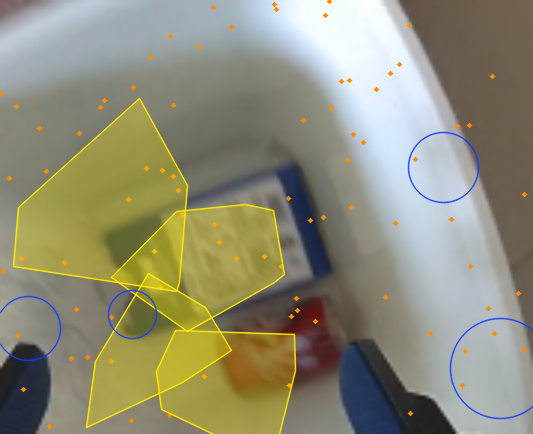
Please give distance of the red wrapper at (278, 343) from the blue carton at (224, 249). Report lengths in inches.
3.2
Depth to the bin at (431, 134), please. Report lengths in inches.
5.9
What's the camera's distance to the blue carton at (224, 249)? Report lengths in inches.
14.9
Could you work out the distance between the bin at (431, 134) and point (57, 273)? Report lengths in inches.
10.6
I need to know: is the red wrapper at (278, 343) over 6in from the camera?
Yes
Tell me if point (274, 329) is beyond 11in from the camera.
Yes
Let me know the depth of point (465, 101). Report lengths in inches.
16.6
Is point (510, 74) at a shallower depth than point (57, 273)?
No
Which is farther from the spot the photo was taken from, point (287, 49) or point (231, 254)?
point (231, 254)
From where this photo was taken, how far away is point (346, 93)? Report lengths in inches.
7.8
